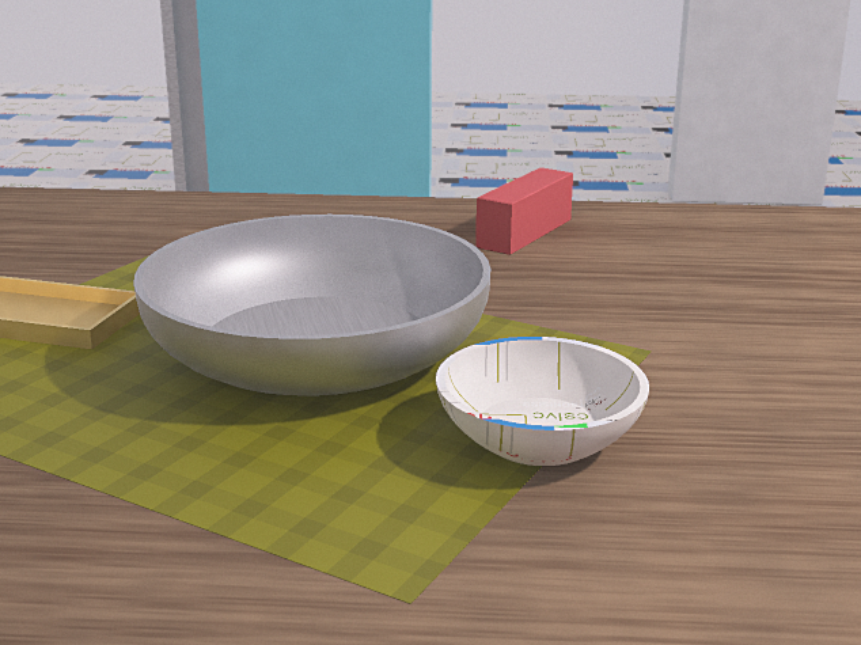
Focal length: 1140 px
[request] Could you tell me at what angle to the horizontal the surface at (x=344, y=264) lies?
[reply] 51 degrees
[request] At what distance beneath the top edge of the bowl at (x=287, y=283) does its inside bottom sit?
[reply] 4.5cm
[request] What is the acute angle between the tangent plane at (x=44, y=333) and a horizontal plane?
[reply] 90 degrees
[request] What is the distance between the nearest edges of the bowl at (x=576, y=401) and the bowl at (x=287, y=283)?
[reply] 1.0cm
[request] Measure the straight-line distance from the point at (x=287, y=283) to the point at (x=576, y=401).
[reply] 22.6cm
